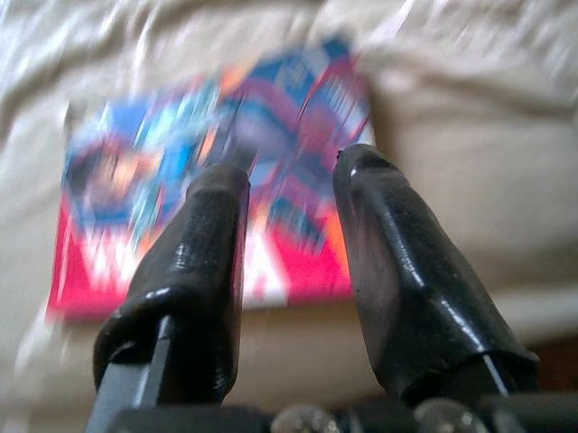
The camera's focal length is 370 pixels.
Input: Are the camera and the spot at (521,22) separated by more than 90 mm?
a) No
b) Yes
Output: b)
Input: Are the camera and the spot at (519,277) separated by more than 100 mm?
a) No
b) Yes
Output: b)
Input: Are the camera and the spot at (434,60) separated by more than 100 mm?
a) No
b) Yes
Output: b)
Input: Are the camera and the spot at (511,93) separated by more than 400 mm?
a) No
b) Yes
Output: a)
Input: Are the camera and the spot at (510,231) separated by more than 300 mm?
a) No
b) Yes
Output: a)
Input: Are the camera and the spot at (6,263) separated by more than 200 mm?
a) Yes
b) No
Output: a)
